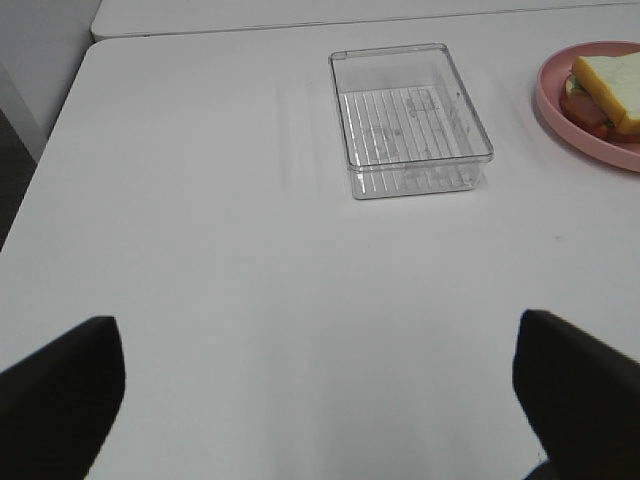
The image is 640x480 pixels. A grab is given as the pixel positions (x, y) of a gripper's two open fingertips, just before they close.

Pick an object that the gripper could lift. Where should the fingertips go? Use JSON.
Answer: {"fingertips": [[431, 111], [487, 124]]}

